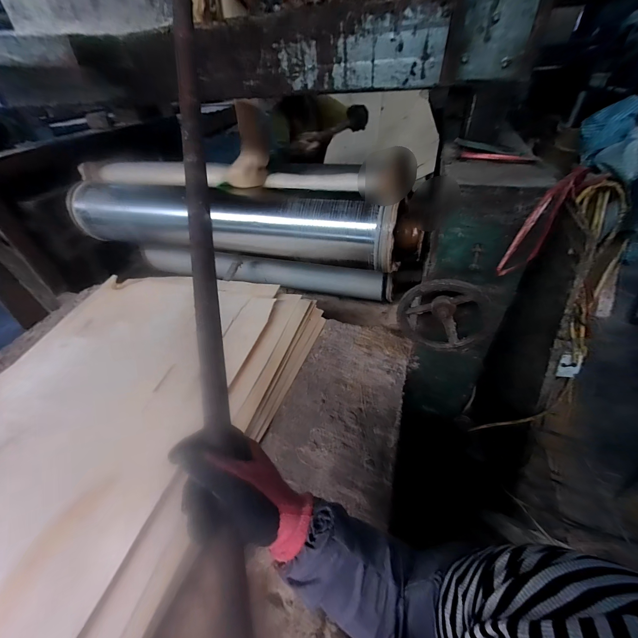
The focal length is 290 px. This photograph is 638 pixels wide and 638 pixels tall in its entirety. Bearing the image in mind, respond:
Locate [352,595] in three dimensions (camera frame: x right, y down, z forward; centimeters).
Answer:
(3.2, 26.8, 28.2)

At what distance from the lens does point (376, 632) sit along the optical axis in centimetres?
27.4

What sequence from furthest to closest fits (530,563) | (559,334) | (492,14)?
(559,334) > (492,14) > (530,563)

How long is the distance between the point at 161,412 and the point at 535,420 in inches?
33.32

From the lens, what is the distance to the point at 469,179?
1.500 ft

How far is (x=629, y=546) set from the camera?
41.76 inches

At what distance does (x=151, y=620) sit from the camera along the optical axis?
41.3 centimetres

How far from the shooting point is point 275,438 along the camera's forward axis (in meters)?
0.616

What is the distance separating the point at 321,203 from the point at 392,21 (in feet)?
1.223

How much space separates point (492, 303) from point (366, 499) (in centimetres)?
41.6

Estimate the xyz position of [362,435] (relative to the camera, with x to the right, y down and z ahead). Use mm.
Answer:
(93, 246, 616)

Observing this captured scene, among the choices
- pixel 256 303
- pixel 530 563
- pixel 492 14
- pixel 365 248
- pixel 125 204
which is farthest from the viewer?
pixel 125 204

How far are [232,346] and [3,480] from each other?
467 millimetres

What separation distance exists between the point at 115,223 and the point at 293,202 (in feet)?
2.281

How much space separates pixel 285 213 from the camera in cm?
80.5

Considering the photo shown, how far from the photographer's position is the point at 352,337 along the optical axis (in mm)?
828

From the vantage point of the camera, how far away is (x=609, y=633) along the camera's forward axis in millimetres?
140

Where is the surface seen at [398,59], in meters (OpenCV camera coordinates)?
(0.134, -0.436, 0.489)

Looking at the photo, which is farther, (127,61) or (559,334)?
(127,61)

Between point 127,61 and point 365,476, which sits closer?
point 365,476

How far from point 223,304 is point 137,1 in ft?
2.469

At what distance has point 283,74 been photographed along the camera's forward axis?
55.7 centimetres

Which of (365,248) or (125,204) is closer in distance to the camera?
(365,248)
